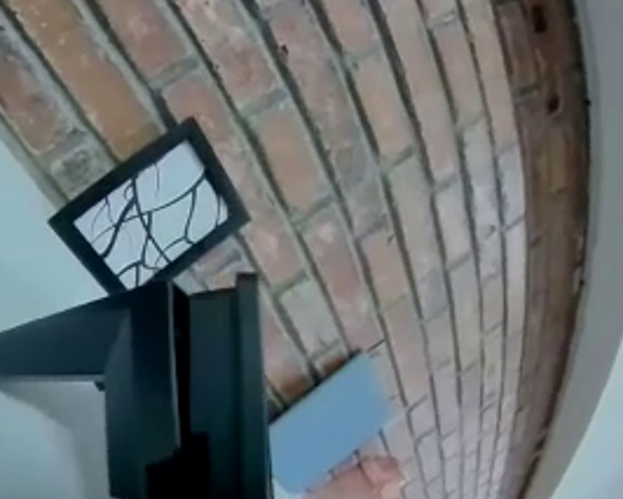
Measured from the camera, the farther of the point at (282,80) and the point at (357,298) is the point at (357,298).
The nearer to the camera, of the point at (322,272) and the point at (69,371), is the point at (69,371).
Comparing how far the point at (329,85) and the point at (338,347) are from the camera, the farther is the point at (338,347).
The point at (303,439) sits forty-six centimetres from the camera.
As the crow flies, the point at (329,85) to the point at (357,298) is twenty-five centimetres.
